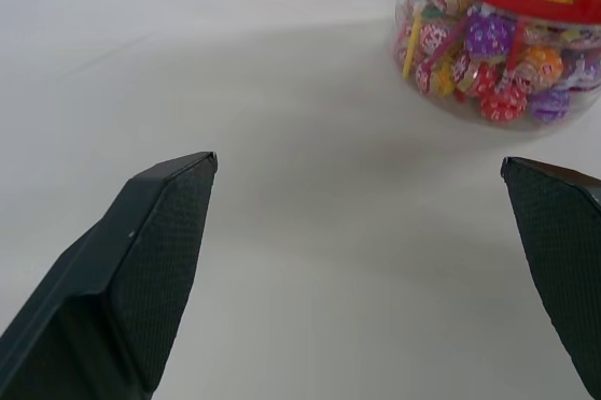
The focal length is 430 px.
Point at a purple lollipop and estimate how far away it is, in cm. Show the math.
Location: (548, 106)
Endpoints: (528, 106), (568, 106)
Size in the image = 568 - 528 = 40 px
Actual size ≈ 2.0 cm
Depth = focal length * actual size / size in the image = 430 * 2.0 / 40 = 21.5 cm
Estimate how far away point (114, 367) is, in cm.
6.2
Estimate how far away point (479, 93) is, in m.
0.205
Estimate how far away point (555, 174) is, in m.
0.082
